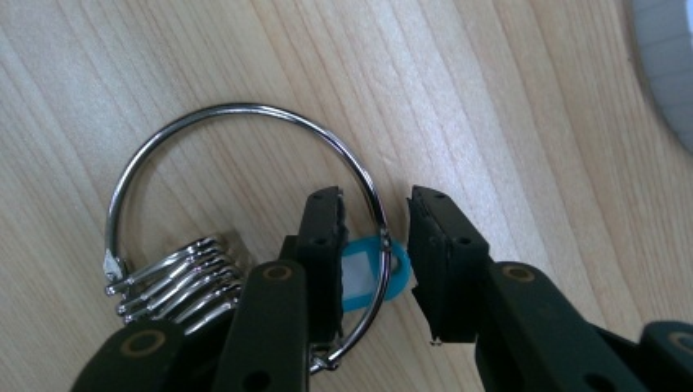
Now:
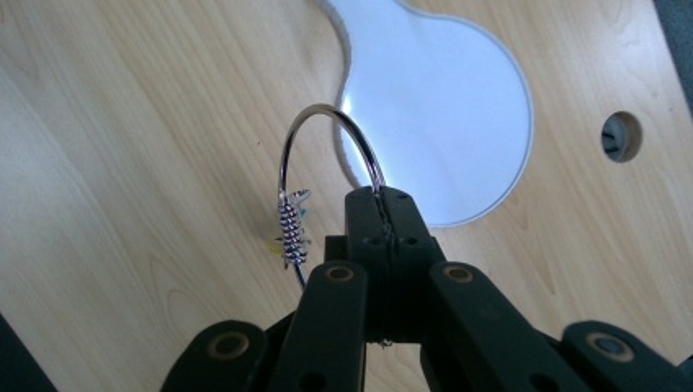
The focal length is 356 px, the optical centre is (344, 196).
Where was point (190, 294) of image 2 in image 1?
hidden
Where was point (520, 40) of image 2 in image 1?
out of view
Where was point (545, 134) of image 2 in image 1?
out of view
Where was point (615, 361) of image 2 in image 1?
on the gripper
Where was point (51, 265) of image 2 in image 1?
out of view
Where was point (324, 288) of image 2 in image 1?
on the gripper
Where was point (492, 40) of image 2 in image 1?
out of view
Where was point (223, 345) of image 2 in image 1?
on the gripper
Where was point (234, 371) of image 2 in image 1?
on the gripper
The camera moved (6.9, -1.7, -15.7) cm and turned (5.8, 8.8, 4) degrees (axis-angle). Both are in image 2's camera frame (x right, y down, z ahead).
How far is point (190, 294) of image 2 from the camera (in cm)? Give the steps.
Same point in image 1: hidden, so can't triangulate
Estimated depth ≈ 26.3 cm
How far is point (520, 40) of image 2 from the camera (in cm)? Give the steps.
Same point in image 1: out of view, so can't triangulate
Estimated depth ≈ 30.9 cm
